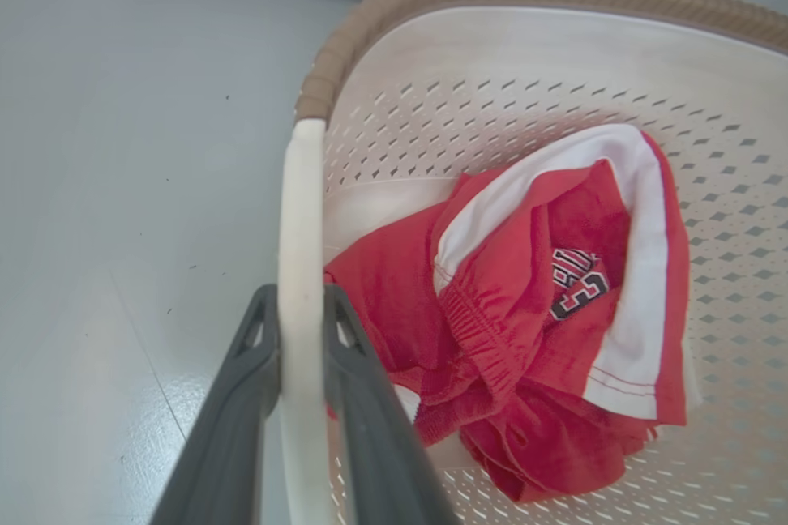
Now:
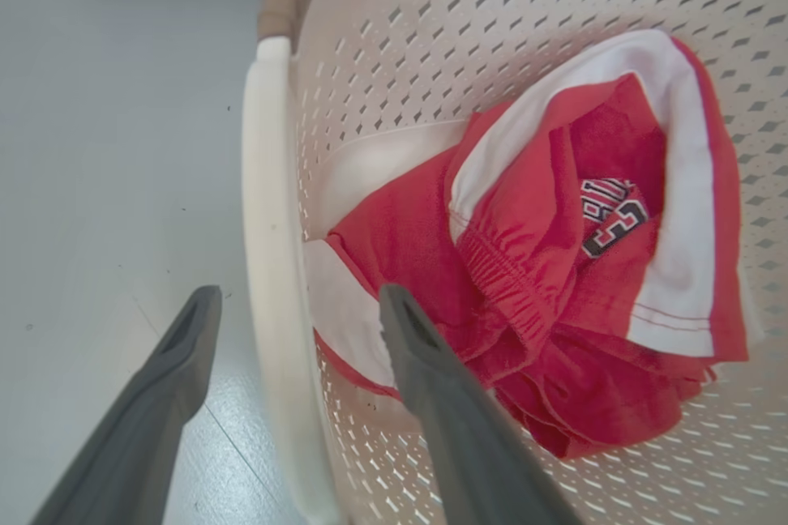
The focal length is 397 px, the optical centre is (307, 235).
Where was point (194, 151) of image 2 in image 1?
[198, 133]
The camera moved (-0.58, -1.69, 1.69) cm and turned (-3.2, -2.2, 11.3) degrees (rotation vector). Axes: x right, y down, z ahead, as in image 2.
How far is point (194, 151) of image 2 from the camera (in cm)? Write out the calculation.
Same point in image 1: (198, 133)
Lens distortion: small
Without the rotation = (198, 133) rotated by (3.2, 2.2, -11.3) degrees = (193, 132)
Shift in y = 132 − 151 = -19 px
Pixels from centre = 132 − 235 = -103 px
Depth = (focal length × move down − pixels from centre × move ahead) ÷ shift = (397 × (-1.69) − (-103) × 1.69) ÷ (-19) = (-670.93 − (-174.07)) ÷ (-19) = -496.86 ÷ (-19) = 26.2 cm
